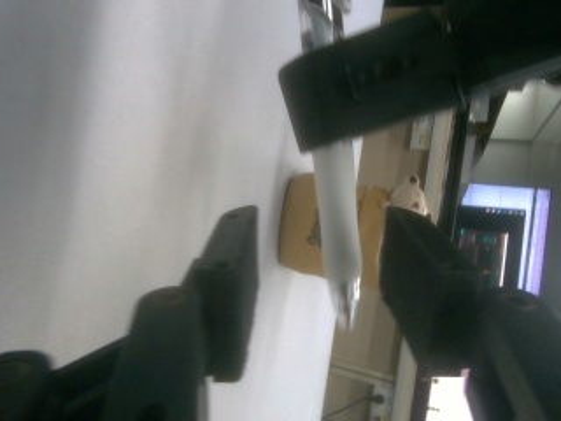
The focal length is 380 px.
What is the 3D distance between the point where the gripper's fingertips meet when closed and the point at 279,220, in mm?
177

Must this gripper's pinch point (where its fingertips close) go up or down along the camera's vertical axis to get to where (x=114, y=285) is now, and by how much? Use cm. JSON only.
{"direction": "down", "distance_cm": 2.2}

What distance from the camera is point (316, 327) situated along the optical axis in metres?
0.423

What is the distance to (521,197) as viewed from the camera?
2.534m

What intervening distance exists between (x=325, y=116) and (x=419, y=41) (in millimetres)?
26

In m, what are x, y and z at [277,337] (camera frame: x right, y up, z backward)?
(-0.002, -0.106, -0.317)

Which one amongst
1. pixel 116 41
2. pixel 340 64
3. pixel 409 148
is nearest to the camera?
pixel 340 64

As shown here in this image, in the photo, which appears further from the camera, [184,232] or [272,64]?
[272,64]

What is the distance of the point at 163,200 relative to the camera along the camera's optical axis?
0.553 feet

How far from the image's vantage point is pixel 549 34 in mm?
63

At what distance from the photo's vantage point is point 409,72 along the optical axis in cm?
8.5

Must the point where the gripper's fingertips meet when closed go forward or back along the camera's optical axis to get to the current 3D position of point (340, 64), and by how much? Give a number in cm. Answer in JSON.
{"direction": "back", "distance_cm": 2.4}

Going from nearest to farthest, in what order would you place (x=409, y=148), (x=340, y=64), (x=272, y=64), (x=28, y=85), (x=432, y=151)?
(x=340, y=64)
(x=28, y=85)
(x=272, y=64)
(x=432, y=151)
(x=409, y=148)

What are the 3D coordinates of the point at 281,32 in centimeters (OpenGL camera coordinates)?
(0.1, 11.8, -25.2)

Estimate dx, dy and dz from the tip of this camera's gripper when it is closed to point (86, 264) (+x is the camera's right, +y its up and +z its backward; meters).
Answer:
(-0.079, -0.012, -0.024)

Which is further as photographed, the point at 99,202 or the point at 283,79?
the point at 99,202

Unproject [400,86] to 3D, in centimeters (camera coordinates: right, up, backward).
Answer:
(2.7, 2.8, -8.6)

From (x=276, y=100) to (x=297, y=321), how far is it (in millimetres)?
205

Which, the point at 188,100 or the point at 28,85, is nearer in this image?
the point at 28,85

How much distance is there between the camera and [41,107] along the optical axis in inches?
4.49

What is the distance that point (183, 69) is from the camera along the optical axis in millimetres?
170

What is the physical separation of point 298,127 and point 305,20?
0.027 metres

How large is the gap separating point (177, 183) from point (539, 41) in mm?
145

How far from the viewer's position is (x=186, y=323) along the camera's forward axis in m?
0.060

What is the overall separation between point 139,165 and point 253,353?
17.5 cm

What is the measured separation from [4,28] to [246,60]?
13.2 cm

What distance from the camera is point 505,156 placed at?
9.401 ft
